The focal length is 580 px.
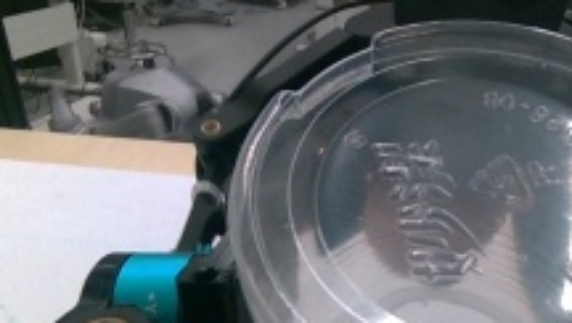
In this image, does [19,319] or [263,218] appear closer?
[263,218]

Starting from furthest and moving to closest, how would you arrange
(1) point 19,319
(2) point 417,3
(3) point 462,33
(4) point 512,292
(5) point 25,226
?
(5) point 25,226 → (1) point 19,319 → (2) point 417,3 → (3) point 462,33 → (4) point 512,292

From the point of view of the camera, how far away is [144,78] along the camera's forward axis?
199.3cm

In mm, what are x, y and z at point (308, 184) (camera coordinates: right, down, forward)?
(3, 3, 81)

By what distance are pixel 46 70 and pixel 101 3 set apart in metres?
0.421

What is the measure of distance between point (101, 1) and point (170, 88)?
98.7 centimetres

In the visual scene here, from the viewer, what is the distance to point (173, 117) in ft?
6.251

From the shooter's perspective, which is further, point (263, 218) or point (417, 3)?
point (417, 3)

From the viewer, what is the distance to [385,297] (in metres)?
0.071

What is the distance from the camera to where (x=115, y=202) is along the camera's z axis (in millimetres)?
498

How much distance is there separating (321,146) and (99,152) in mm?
566

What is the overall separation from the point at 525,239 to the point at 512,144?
0.049 ft

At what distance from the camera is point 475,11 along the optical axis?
146mm

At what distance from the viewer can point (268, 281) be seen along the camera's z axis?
7.3 cm

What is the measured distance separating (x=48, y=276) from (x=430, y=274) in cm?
38.0

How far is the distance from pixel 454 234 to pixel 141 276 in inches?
1.95

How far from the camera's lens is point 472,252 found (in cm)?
7.2

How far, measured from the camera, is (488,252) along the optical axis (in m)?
0.071

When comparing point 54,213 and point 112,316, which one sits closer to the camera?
point 112,316

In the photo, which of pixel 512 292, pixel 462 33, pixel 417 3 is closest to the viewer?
pixel 512 292

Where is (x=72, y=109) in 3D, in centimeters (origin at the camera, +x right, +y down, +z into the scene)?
(-76.7, -18.1, 232.1)

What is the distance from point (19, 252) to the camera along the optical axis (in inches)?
17.04

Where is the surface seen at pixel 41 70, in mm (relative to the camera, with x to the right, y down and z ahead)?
(-1007, -373, 2690)
